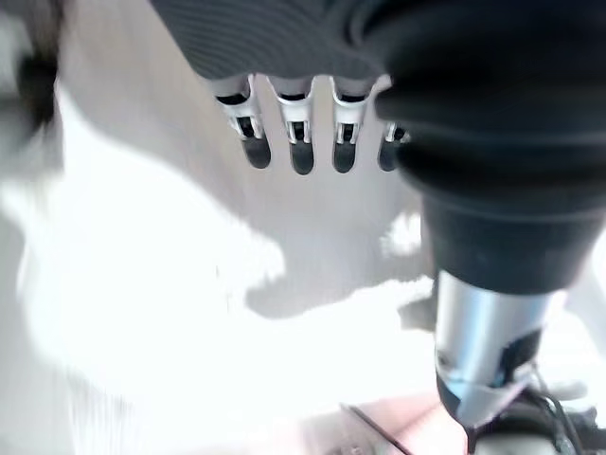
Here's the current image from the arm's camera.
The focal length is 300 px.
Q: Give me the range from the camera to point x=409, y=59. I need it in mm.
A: About 55 mm from the camera.
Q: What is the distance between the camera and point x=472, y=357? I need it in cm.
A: Maybe 8.0 cm.
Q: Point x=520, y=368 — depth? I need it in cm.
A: It's roughly 7.8 cm from the lens.
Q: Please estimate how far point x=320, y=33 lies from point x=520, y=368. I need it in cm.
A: Around 9.4 cm.
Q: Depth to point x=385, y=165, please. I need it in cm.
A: Approximately 19.0 cm.
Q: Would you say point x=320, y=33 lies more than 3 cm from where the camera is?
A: yes
